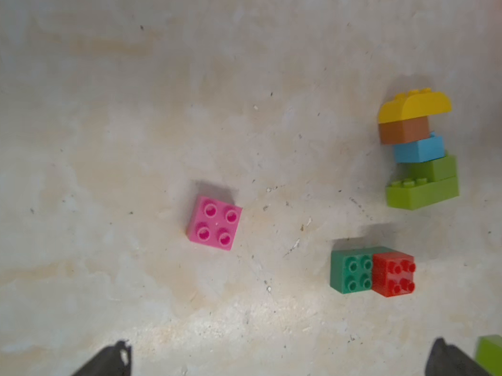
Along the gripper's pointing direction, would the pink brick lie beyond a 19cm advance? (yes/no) no
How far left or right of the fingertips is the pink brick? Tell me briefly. Just about 4.1cm to the left.
